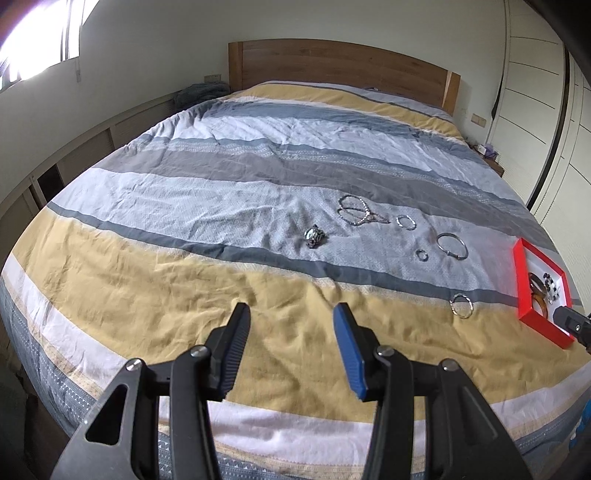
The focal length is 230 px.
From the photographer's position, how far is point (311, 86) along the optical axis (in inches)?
46.31

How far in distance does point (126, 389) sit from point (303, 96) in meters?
1.46

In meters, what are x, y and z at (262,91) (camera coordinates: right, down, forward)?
(-0.190, -0.988, 1.169)

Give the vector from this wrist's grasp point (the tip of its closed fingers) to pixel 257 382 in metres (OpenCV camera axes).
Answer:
(-0.033, 0.093, 0.058)

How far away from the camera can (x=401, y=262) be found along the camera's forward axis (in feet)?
1.02

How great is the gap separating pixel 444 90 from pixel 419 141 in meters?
1.07

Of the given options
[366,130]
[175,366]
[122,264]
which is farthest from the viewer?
[366,130]

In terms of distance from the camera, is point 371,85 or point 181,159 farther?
point 371,85

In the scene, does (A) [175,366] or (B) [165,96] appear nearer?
(A) [175,366]

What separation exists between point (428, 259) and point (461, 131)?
6.515 ft

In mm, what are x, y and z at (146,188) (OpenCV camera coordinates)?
(-324, -134, 418)

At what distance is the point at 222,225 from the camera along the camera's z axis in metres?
0.34

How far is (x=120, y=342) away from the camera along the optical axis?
0.20 metres

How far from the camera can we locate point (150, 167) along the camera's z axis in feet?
1.61

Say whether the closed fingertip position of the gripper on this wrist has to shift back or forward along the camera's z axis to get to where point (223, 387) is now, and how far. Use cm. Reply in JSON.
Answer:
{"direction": "back", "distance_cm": 6.6}

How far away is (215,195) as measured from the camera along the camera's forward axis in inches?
15.82

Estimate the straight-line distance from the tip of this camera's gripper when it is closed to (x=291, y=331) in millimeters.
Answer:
114

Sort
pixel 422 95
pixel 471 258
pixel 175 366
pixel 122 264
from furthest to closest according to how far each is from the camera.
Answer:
pixel 422 95, pixel 471 258, pixel 122 264, pixel 175 366

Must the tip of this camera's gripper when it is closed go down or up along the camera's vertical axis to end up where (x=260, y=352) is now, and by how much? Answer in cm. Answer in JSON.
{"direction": "down", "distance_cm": 7.1}

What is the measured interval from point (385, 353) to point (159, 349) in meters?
0.23

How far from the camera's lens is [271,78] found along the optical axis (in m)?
1.42

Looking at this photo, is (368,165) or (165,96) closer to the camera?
(368,165)

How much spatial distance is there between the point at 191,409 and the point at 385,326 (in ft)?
0.77

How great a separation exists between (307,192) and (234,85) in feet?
5.68

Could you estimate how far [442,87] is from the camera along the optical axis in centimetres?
114.5

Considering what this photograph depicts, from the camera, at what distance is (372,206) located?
40.0 cm

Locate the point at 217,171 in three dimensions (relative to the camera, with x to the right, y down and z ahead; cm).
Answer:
(-16.9, -17.4, 47.3)
